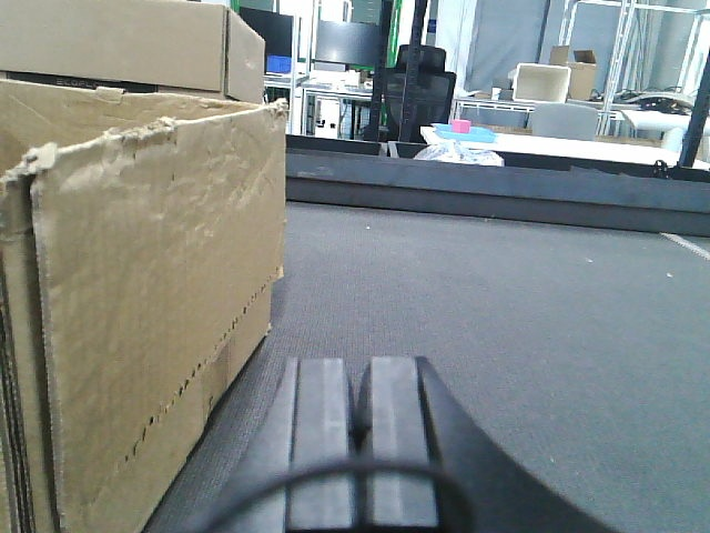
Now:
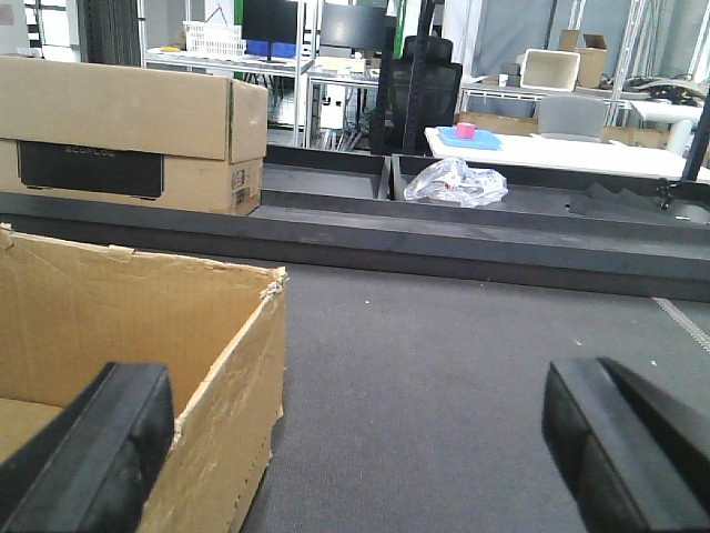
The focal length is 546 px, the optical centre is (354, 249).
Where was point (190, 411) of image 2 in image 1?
[183, 123]
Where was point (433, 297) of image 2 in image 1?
[436, 226]
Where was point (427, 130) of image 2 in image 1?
[423, 128]
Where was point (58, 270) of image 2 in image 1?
[42, 117]
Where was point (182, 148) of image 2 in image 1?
[177, 78]
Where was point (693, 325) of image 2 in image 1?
[706, 252]
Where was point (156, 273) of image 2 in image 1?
[148, 115]
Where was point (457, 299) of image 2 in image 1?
[461, 229]
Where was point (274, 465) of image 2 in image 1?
[274, 335]
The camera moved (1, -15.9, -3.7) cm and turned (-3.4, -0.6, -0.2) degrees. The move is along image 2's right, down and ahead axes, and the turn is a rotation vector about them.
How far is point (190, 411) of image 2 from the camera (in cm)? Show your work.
In image 1: (183, 123)
Lens distortion: small
With the camera's turn undone = (183, 123) rotated by (3.4, 0.6, 0.2) degrees = (187, 88)
Shift in y = 88 - 411 = -323 px
Pixels from centre = 88 - 249 = -161 px
Depth = (focal length · move down - pixels from centre · move ahead) / shift = (546 · (-15.9) - (-161) · (-3.7)) / (-323) = (-8681.4 - 595.7) / (-323) = -9277.1 / (-323) = 28.7 cm
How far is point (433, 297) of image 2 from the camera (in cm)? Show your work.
In image 1: (436, 226)
Lens distortion: small
With the camera's turn undone = (436, 226) rotated by (3.4, 0.6, 0.2) degrees = (442, 194)
Shift in y = 194 - 297 = -103 px
Pixels from centre = 194 - 249 = -55 px
Depth = (focal length · move down - pixels from centre · move ahead) / shift = (546 · (-15.9) - (-55) · (-3.7)) / (-103) = (-8681.4 - 203.5) / (-103) = -8884.9 / (-103) = 86.3 cm
